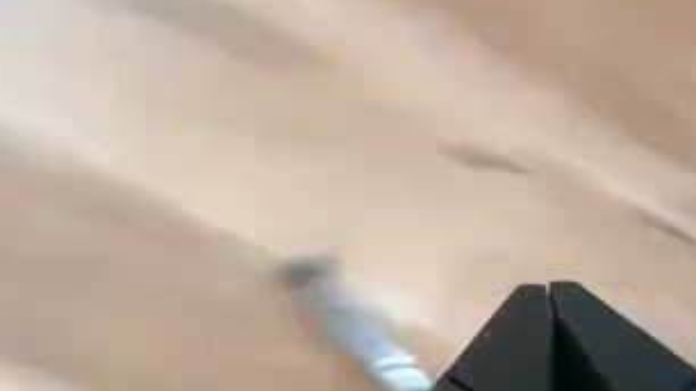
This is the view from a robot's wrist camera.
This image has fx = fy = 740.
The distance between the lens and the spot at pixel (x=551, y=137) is 139 mm.
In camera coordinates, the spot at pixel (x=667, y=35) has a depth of 132 mm.
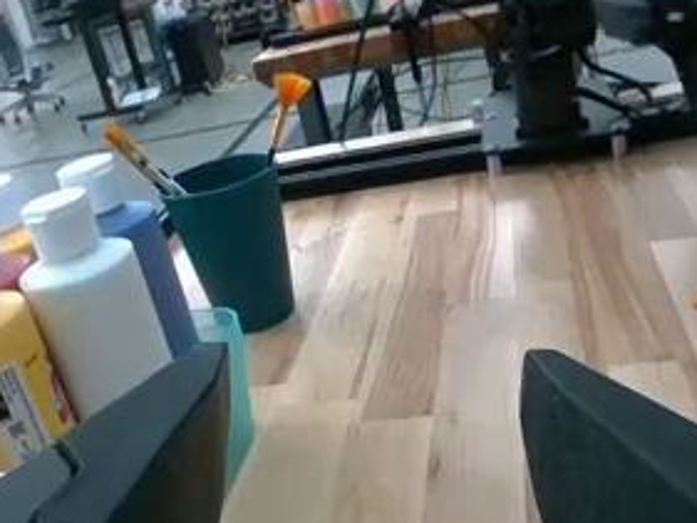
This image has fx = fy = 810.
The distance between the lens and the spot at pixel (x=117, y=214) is 340 mm.
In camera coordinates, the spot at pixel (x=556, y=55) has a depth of 646 mm.
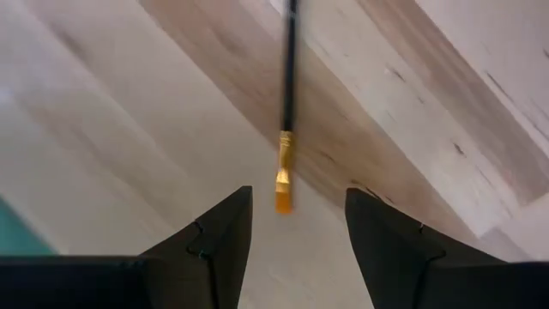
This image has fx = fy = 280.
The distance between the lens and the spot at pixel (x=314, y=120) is 134 mm.
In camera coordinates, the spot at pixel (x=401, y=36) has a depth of 122 mm.
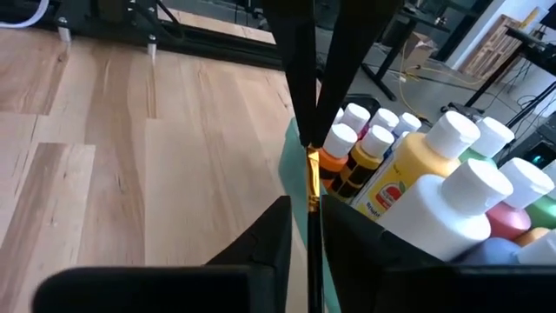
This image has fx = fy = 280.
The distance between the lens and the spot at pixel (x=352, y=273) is 72 mm.
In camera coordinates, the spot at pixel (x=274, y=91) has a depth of 480 mm.
